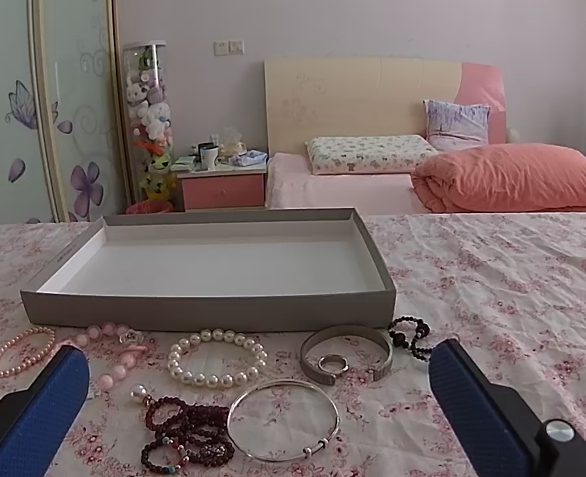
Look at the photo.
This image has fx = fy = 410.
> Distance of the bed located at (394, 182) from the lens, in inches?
70.6 in.
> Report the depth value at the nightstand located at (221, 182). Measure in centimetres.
206.7 cm.
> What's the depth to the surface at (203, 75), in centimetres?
219.8 cm.
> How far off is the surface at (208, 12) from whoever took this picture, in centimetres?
205.9 cm.
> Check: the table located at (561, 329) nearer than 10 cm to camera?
No.
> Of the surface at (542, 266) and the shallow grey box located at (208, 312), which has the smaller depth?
The shallow grey box located at (208, 312).
